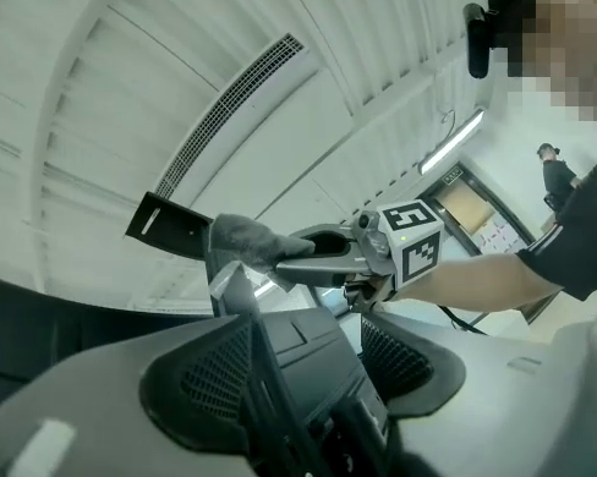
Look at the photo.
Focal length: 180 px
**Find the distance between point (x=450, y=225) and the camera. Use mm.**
2471 millimetres

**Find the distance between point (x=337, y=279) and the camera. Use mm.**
201 millimetres

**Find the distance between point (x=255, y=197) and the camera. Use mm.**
1354 millimetres

